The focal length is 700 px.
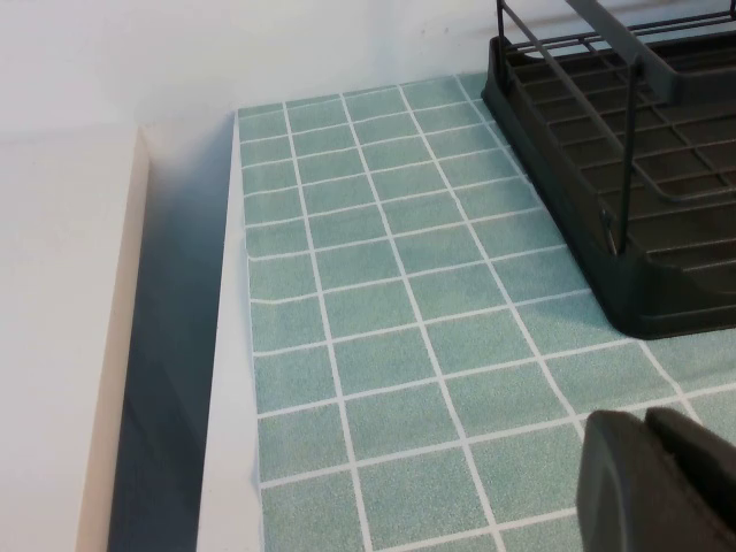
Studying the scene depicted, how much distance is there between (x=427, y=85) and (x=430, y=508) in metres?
0.38

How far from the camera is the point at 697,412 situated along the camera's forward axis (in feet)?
0.95

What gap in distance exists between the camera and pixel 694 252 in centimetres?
35.5

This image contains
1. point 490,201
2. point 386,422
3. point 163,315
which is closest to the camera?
point 386,422

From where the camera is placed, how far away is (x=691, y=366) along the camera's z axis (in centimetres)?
30.9

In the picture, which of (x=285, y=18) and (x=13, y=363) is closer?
(x=13, y=363)

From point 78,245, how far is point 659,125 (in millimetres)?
375

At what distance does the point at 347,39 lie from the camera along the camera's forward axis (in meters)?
0.53

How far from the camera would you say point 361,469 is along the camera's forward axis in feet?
0.93

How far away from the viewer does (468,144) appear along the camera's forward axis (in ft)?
1.57

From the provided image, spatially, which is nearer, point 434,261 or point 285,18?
point 434,261

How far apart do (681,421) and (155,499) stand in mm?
824

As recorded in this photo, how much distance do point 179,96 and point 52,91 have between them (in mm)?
94

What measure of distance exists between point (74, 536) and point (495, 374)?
0.614ft

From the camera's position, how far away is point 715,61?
20.45 inches

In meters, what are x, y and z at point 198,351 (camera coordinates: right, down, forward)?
(-0.173, 0.069, 0.706)

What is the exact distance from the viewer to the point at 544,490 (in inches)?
10.58

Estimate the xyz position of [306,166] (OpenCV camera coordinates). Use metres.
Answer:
(-0.044, -0.080, 0.480)

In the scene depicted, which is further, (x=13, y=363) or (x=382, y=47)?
(x=382, y=47)

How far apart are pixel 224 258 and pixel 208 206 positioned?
216mm

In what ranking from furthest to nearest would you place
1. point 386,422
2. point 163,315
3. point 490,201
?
point 163,315
point 490,201
point 386,422

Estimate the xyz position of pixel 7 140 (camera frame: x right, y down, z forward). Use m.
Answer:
(-0.287, -0.113, 0.559)

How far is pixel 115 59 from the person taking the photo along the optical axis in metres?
0.53
